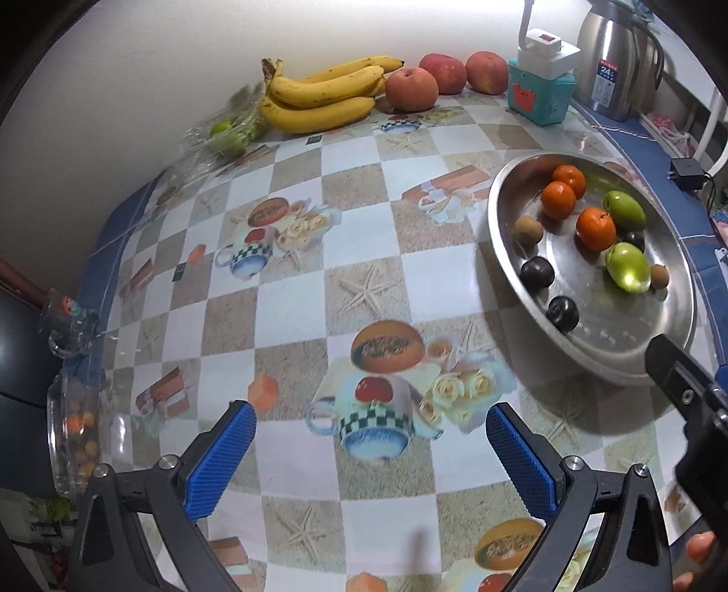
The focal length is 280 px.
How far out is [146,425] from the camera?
21.9 centimetres

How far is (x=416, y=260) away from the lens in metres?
0.221

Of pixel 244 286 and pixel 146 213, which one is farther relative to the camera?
pixel 146 213

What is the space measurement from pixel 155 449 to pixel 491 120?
55.7 centimetres

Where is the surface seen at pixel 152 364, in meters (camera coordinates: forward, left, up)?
(0.245, 0.246, -0.050)

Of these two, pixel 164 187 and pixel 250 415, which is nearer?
pixel 250 415

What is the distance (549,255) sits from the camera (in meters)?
0.198

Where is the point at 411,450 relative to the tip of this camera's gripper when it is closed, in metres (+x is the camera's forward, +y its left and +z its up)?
(0.041, -0.029, -0.052)

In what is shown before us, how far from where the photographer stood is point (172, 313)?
0.262 m

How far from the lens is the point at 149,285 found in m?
0.292

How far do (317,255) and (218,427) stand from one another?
0.187 m

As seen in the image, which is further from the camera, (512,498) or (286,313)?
(286,313)

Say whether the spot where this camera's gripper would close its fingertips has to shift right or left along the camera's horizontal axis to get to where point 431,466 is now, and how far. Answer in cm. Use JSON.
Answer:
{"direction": "right", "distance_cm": 4.2}

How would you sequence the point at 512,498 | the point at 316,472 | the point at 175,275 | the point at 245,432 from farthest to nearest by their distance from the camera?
the point at 175,275, the point at 316,472, the point at 512,498, the point at 245,432

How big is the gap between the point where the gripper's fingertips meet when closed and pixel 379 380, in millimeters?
63

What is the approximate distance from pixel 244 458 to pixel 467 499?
0.170 meters

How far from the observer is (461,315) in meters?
0.198

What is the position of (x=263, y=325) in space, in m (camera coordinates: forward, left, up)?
(0.229, 0.091, -0.004)

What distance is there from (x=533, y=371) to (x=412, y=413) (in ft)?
0.303

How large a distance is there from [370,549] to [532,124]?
1.616 feet

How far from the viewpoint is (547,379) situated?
0.167m

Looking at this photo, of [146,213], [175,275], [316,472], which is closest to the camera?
[316,472]

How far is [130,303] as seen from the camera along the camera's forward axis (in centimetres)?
29.4

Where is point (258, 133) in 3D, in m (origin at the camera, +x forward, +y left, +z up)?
(0.345, 0.174, 0.296)

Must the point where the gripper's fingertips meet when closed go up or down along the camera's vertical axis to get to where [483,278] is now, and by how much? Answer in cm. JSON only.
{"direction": "up", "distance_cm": 6.7}

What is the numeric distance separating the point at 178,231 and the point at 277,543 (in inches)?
15.28

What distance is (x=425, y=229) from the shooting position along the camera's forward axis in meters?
0.229
